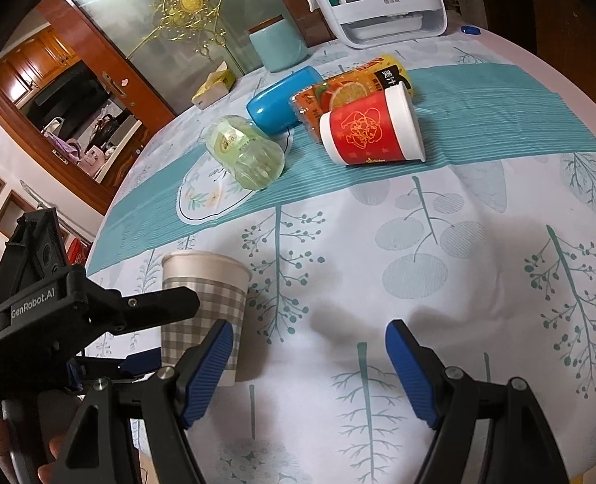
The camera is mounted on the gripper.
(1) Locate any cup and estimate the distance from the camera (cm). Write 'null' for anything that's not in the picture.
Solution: (211, 297), 14.7 cm
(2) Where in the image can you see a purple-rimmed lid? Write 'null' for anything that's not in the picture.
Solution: null
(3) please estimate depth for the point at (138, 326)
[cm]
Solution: Around 10.0 cm
